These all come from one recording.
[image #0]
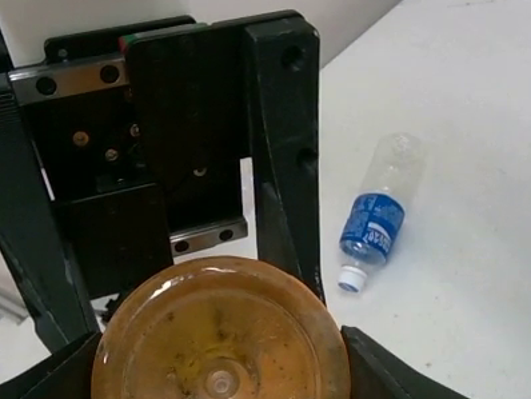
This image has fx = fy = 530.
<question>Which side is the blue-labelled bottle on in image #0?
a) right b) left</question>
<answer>a) right</answer>
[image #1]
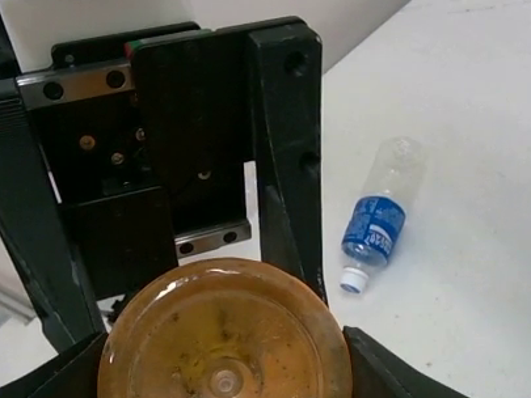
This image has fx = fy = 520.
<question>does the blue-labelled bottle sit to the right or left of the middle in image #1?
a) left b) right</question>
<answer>b) right</answer>
